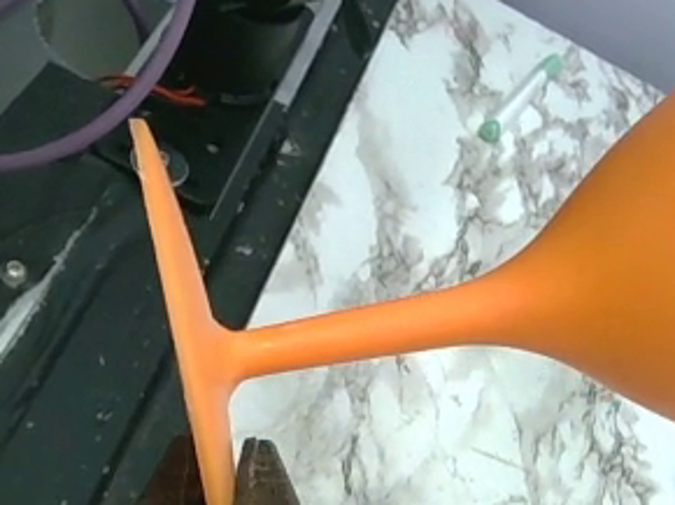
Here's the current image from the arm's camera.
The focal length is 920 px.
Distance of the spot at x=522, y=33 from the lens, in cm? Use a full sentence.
The depth of the spot at x=522, y=33 is 70.0 centimeters.
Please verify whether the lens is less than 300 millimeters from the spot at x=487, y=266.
no
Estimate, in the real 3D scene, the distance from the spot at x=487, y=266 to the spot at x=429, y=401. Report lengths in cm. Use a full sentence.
The 3D distance between the spot at x=487, y=266 and the spot at x=429, y=401 comes to 10.8 centimeters.
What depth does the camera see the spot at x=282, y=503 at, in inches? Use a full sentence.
The distance from the camera to the spot at x=282, y=503 is 4.3 inches.
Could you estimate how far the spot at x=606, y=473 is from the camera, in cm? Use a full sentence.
From where the picture was taken, the spot at x=606, y=473 is about 46.3 centimeters away.
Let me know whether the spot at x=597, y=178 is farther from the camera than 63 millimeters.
yes
